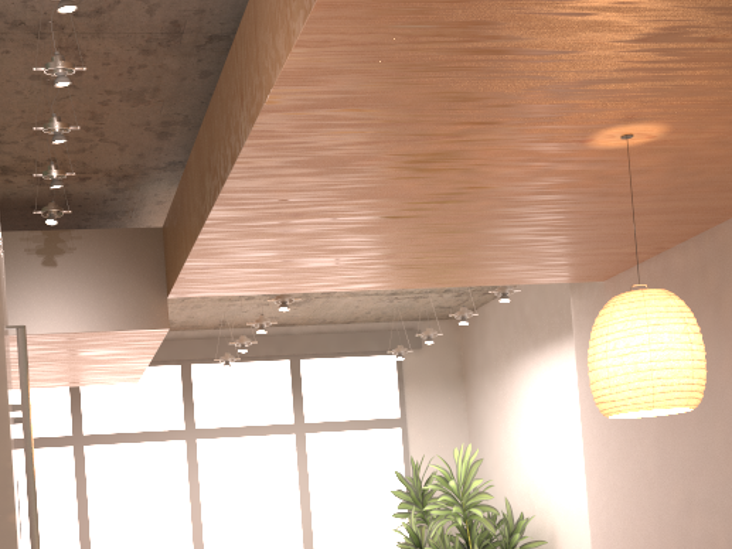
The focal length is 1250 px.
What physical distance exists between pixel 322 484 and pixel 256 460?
0.65 meters

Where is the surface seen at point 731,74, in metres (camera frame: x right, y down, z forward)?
(1.17, -0.62, 4.37)

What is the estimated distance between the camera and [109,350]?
7440 mm

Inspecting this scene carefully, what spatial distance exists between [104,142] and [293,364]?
5625mm

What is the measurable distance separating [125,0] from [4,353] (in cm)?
246

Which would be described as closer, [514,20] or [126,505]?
[514,20]

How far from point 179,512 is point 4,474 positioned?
28.7 feet

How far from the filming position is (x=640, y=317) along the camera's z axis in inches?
181

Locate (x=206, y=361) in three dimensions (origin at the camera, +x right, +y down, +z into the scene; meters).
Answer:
(-1.45, 0.78, 11.40)

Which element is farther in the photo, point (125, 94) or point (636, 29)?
point (125, 94)

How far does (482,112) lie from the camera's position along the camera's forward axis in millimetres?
4475

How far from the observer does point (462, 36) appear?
381 cm

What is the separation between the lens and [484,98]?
434 centimetres

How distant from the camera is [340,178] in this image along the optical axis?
200 inches

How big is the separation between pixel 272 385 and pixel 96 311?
478 cm

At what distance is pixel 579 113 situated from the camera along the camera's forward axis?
460 centimetres

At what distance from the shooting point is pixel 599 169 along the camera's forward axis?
530 cm

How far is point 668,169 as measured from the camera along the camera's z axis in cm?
541

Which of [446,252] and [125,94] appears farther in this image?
[446,252]

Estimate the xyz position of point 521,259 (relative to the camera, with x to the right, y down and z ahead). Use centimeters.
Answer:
(82, -7, 685)

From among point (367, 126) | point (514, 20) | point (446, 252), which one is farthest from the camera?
point (446, 252)

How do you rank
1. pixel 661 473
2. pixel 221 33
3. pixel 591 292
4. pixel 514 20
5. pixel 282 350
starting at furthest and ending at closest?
1. pixel 282 350
2. pixel 591 292
3. pixel 661 473
4. pixel 221 33
5. pixel 514 20

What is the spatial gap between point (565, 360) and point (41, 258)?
454 cm
